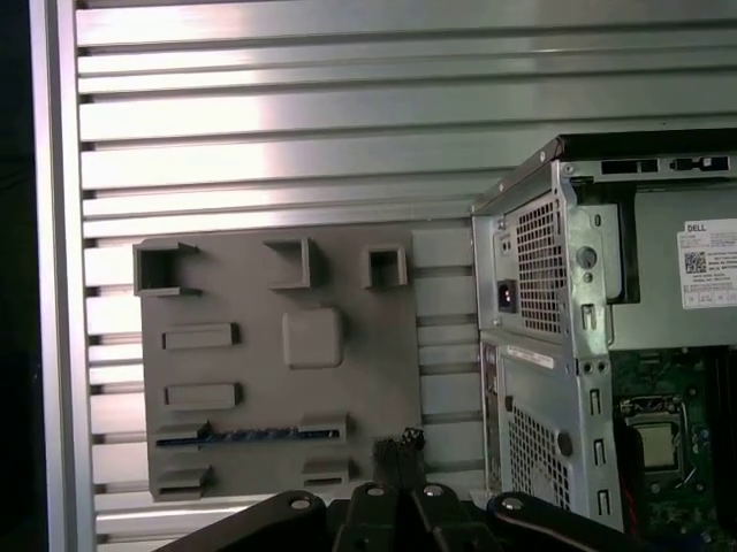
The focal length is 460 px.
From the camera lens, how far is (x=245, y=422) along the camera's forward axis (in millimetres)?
361

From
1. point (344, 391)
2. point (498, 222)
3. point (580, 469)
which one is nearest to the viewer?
point (580, 469)

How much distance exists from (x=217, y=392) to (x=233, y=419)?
0.027 m

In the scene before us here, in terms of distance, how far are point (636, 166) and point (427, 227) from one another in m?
0.182

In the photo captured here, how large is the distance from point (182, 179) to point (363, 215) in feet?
0.497

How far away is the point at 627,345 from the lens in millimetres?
216

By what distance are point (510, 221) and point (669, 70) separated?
0.217m

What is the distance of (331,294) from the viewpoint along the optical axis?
36.7cm

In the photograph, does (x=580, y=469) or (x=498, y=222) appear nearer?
(x=580, y=469)

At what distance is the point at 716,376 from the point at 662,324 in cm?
20.3

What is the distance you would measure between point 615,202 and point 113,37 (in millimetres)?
403

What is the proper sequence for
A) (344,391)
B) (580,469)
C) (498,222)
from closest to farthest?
(580,469)
(498,222)
(344,391)

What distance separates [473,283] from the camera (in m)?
0.374

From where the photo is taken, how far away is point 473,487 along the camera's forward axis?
14.48 inches

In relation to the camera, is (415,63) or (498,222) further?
(415,63)

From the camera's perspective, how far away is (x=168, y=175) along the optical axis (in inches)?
14.70

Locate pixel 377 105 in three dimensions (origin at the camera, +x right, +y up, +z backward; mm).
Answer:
(9, 147, -377)

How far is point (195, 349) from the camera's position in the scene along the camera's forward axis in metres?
0.362

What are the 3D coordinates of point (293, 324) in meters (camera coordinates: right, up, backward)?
(-0.036, -0.021, -0.226)

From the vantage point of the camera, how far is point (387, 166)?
1.233ft

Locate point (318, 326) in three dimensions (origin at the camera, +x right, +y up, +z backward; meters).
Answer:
(-0.024, -0.022, -0.226)

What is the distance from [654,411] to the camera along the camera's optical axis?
0.354 meters
